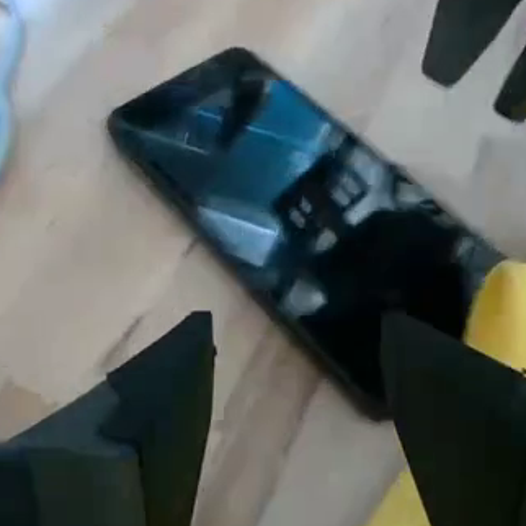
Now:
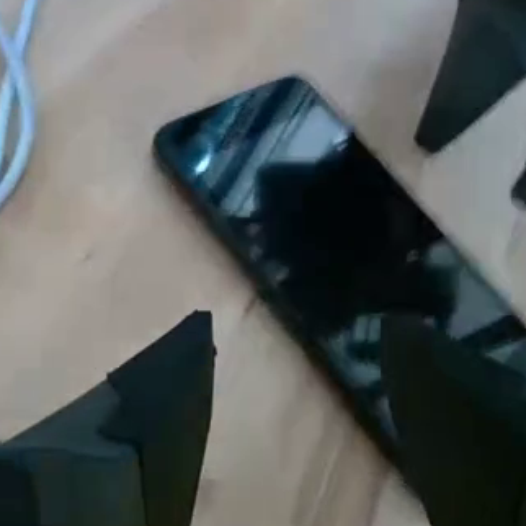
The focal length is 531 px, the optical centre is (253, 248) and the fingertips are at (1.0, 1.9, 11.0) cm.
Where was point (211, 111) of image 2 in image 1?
[158, 90]
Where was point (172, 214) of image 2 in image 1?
[124, 182]
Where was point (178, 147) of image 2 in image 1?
[128, 125]
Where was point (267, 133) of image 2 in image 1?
[211, 100]
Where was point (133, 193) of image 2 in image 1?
[92, 171]
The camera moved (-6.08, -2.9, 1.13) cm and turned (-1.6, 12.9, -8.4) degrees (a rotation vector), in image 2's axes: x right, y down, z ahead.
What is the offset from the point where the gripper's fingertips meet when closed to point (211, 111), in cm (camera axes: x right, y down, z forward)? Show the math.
Same point in image 1: (158, 90)
Lens distortion: small
Corrected for the turn = (158, 90) rotated by (1.6, -12.9, 8.4) degrees = (54, 41)
Shift in x = 54 - 211 = -157 px
Pixels from centre = 54 - 253 = -199 px
Depth = (focal length * move right - pixels from centre * move ahead) / shift = (531 * (-6.08) - (-199) * 1.13) / (-157) = (-3228.48 - (-224.87)) / (-157) = -3003.61 / (-157) = 19.1 cm
Right of the camera = (x - centre x) * depth / focal length = (211 - 253) * 19.1 / 531 = -1.5 cm
Down from the camera = (y - centre y) * depth / focal length = (111 - 248) * 19.1 / 531 = -4.9 cm
Offset = (right, down, depth) - fingertips = (-1.5, -4.9, 19.1) - (1.0, 1.9, 11.0) = (-2.5, -6.8, 8.1) cm
Would the fingertips close on that exact spot? no
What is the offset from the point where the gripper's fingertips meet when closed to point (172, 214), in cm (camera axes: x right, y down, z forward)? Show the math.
Same point in image 1: (124, 182)
Lens distortion: small
Corrected for the turn = (124, 182) rotated by (1.6, -12.9, 8.4) degrees = (1, 132)
Shift in x = 1 - 172 = -171 px
Pixels from centre = 1 - 253 = -252 px
Depth = (focal length * move right - pixels from centre * move ahead) / shift = (531 * (-6.08) - (-252) * 1.13) / (-171) = (-3228.48 - (-284.76)) / (-171) = -2943.72 / (-171) = 17.2 cm
Right of the camera = (x - centre x) * depth / focal length = (172 - 253) * 17.2 / 531 = -2.6 cm
Down from the camera = (y - centre y) * depth / focal length = (214 - 248) * 17.2 / 531 = -1.1 cm
Offset = (right, down, depth) - fingertips = (-2.6, -1.1, 17.2) - (1.0, 1.9, 11.0) = (-3.6, -3.0, 6.2) cm
Would the fingertips close on that exact spot? no
